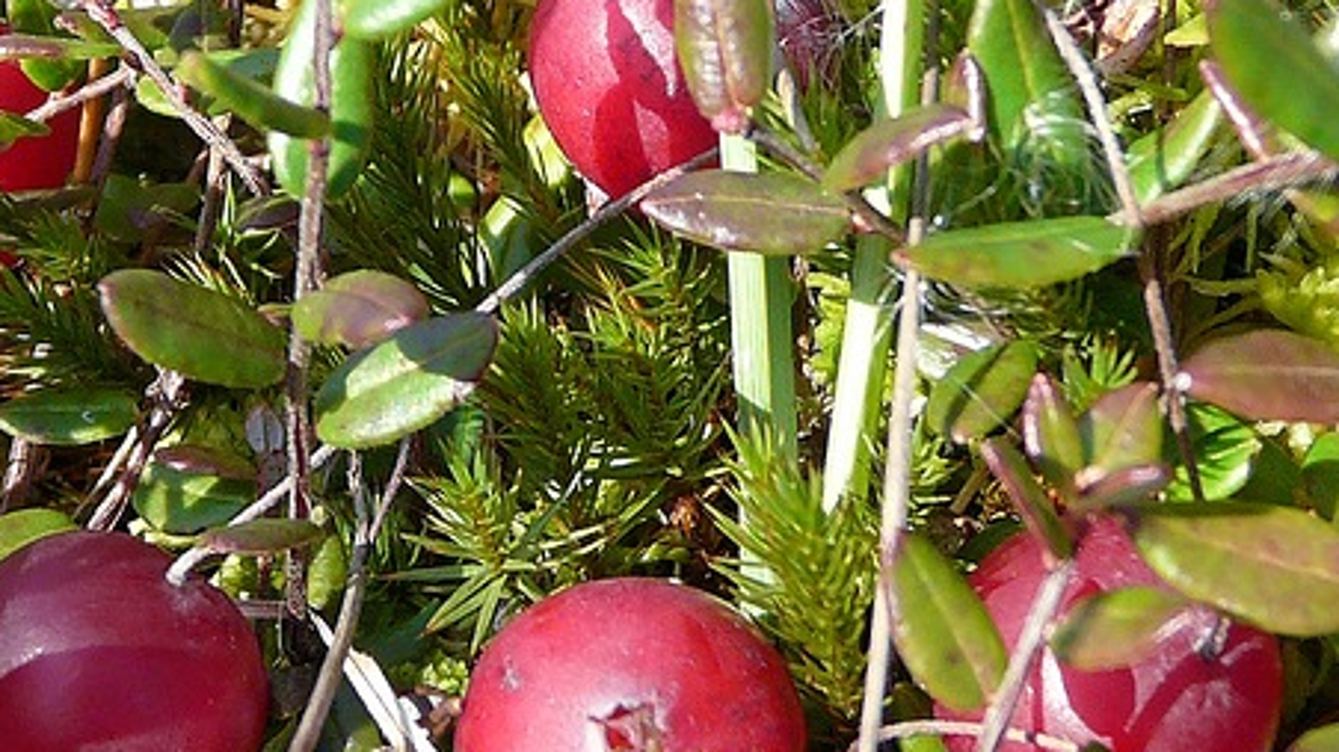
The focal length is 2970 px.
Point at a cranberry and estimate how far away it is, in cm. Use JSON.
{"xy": [626, 706], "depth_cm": 11.8}
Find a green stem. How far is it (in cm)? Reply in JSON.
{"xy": [896, 28], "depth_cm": 11.8}
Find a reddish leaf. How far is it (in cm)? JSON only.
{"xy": [1278, 380], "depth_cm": 11.1}
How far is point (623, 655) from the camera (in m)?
0.120
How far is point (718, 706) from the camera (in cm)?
12.0
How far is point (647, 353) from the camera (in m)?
0.136
